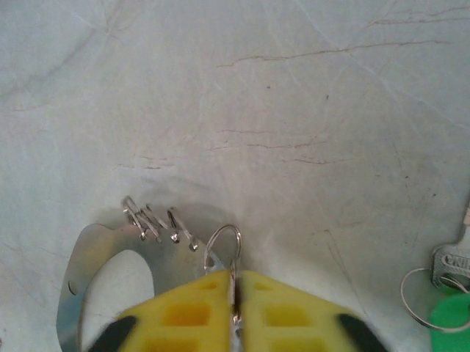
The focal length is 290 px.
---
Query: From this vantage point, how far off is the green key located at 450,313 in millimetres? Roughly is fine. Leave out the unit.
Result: 80
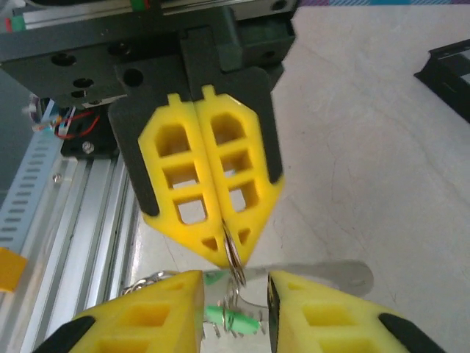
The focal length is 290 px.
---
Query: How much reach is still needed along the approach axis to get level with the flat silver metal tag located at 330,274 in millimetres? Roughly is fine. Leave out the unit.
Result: 145
